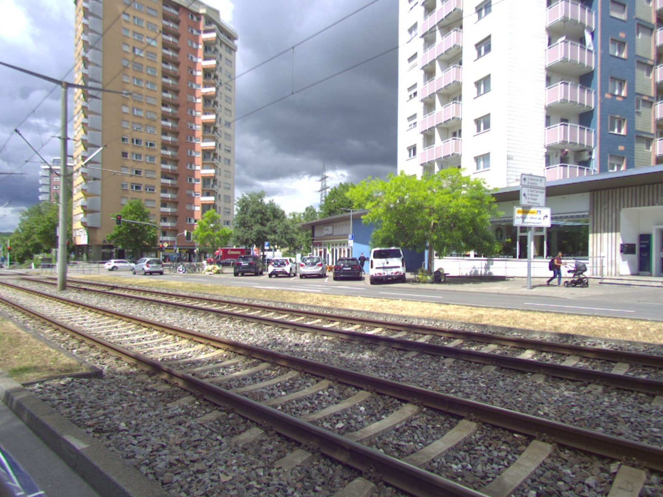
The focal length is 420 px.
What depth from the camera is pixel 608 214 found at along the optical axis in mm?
20050

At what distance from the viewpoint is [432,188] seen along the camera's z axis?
23.9 m

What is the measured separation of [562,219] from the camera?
23.5 meters

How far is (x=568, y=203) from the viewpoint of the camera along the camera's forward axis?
865 inches

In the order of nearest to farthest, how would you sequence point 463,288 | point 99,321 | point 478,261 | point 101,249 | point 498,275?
point 99,321
point 463,288
point 498,275
point 478,261
point 101,249

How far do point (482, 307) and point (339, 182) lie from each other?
205ft

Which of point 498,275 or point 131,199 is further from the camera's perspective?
point 131,199

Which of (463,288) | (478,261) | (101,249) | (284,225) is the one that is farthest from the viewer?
(101,249)

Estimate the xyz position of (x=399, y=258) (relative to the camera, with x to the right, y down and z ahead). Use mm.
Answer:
(3604, 500, 22536)

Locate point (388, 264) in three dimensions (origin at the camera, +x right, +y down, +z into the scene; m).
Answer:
(3.05, 0.84, 22.53)

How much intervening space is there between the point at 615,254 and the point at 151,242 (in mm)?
70616

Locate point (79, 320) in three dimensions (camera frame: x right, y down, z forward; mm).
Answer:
(-6308, 1741, 10700)

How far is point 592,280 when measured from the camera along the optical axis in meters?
19.3

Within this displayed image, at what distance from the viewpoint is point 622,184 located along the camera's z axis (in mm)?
19445

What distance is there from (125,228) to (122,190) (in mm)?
13941

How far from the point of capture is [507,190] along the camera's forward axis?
23.8 metres

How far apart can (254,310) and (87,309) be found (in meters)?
4.97

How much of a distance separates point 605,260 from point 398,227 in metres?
10.3

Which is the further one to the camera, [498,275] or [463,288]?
[498,275]

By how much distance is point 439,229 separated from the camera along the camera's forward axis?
2226 cm

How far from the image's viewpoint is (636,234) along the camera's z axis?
20.3 metres

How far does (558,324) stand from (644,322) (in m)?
1.60

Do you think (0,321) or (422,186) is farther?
(422,186)
